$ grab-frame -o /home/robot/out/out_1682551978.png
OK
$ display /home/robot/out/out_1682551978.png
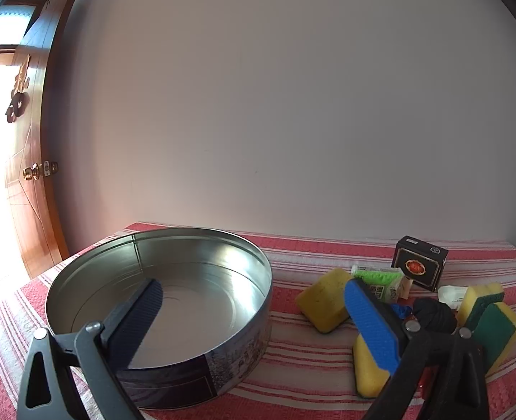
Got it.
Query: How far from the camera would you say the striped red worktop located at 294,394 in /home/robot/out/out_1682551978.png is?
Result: 13.1 centimetres
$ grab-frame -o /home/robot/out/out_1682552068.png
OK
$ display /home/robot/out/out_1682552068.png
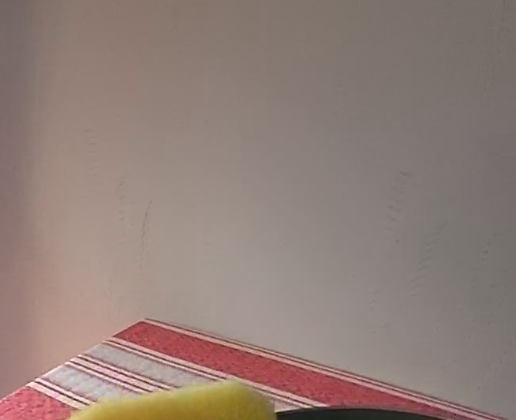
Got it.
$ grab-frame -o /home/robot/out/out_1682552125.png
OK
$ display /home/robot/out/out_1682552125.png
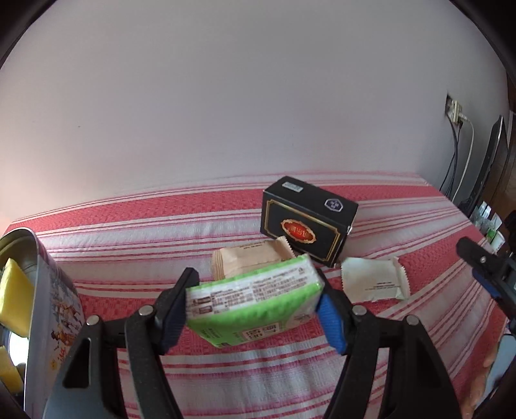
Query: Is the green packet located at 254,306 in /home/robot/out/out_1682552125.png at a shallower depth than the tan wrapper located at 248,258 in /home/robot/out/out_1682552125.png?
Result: yes
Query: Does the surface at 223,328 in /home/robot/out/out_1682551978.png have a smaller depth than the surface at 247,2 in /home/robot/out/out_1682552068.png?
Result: yes
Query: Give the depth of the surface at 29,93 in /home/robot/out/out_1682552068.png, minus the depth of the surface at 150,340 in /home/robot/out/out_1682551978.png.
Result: 33.5 centimetres
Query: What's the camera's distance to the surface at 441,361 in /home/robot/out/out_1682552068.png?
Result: 39.6 centimetres
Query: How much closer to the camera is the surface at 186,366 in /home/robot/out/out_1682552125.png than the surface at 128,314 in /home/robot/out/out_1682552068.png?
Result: 39.8 centimetres
